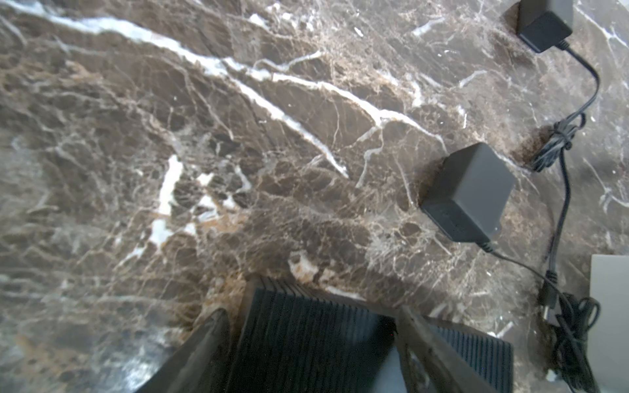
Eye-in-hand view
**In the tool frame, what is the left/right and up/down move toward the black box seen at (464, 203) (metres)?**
Right: 0.087 metres; up: 0.029 metres.

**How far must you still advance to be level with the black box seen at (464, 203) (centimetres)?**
About 4.6 centimetres.

